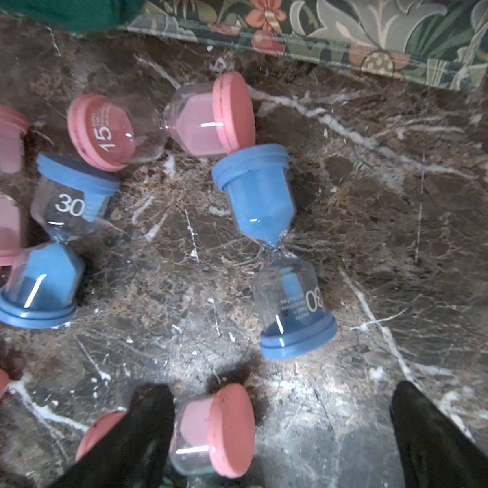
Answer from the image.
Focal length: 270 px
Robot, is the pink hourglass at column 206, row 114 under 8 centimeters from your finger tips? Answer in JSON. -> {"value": false}
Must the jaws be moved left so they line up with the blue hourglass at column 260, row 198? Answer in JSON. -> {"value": true}
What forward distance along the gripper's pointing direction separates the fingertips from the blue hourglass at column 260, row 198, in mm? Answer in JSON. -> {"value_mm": 74}
